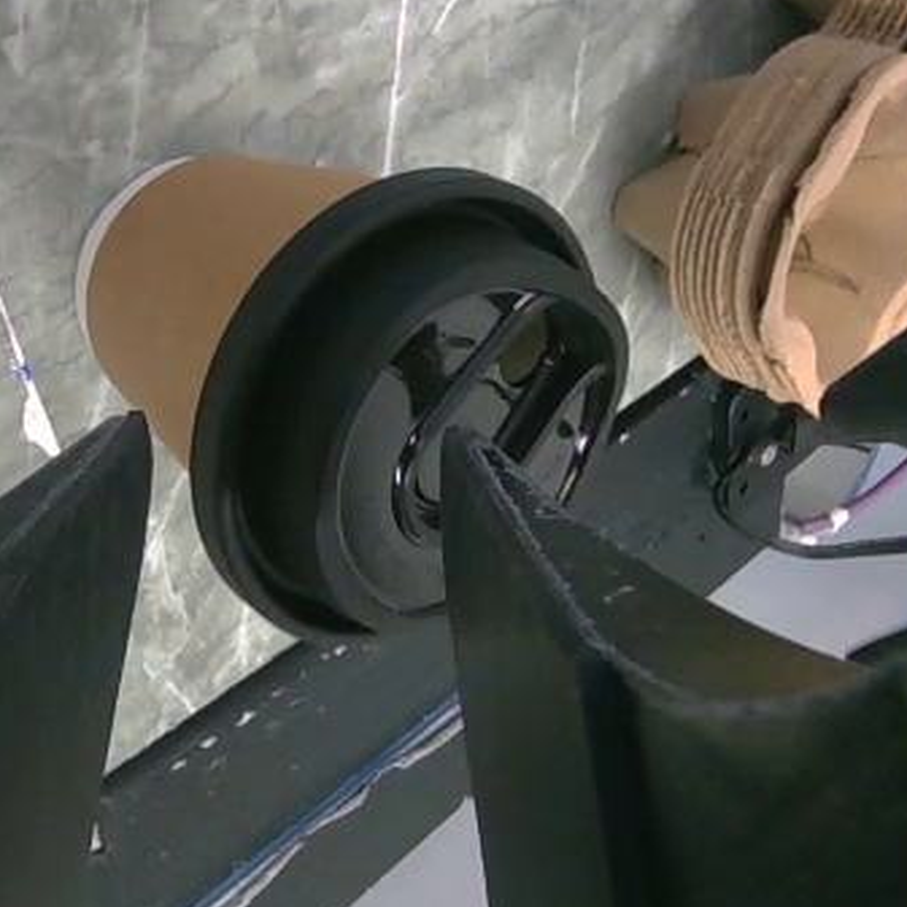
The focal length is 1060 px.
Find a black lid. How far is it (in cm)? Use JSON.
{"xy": [430, 303], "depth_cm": 16.1}
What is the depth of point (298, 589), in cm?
17.6
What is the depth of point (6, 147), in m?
0.230
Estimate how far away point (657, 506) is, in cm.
44.0
